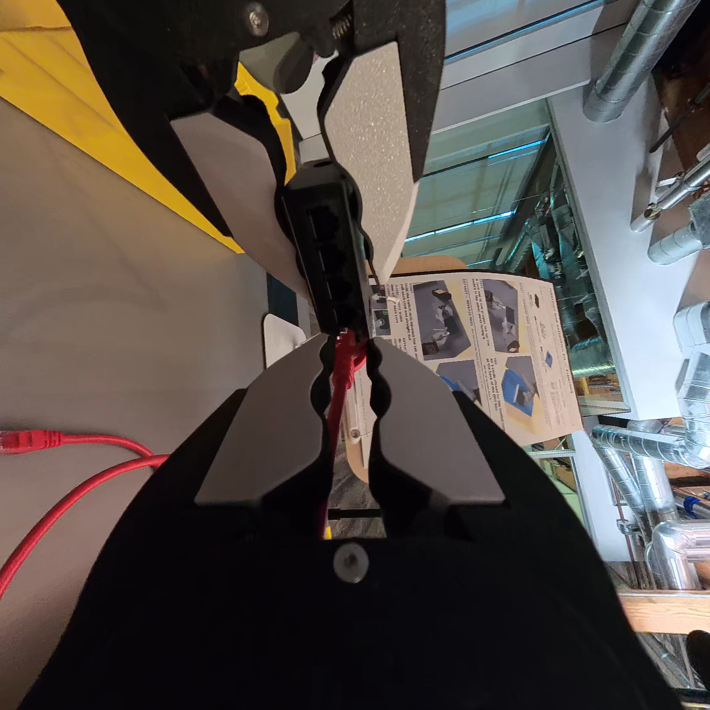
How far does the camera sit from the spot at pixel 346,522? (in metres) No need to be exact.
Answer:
Approx. 2.8 meters.
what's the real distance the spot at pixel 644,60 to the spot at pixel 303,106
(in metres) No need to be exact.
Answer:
Approx. 2.7 meters.
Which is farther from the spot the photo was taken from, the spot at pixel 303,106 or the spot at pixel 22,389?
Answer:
The spot at pixel 303,106.
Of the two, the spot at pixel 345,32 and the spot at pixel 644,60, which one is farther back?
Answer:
The spot at pixel 644,60.
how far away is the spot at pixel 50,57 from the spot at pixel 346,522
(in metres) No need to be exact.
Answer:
Approx. 3.1 meters.
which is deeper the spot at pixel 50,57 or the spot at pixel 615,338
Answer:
The spot at pixel 615,338.
